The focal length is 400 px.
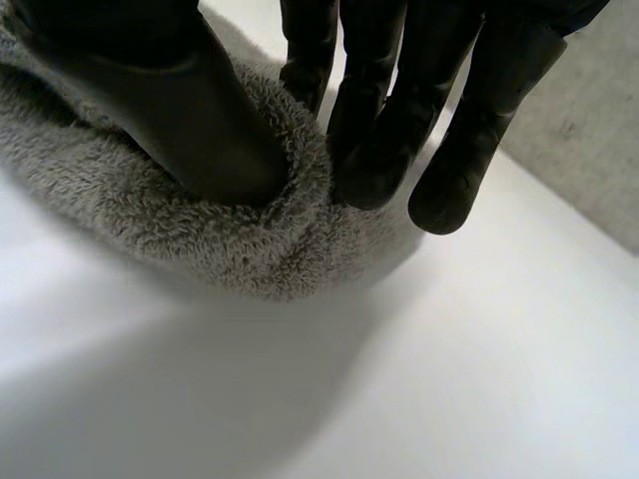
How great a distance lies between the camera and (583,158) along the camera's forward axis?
0.532m

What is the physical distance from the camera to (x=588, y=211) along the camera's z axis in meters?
0.542

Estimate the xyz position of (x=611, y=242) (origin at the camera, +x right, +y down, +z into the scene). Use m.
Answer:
(0.389, 0.009, 0.512)

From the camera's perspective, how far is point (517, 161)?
0.583m

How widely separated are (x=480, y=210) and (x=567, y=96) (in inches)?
10.02

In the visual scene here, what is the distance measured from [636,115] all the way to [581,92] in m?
0.069

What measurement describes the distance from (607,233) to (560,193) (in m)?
0.080

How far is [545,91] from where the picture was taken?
0.542 m

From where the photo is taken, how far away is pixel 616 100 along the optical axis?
0.498 metres

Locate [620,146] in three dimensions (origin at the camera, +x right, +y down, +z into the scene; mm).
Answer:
(395, -117, 505)

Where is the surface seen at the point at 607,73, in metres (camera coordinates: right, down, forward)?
(0.372, -0.208, 0.497)

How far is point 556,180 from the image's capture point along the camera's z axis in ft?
1.830

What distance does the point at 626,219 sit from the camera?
1.696 ft

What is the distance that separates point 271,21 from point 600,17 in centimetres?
42.5

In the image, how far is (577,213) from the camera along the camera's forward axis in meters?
0.527

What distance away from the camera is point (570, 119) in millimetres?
532
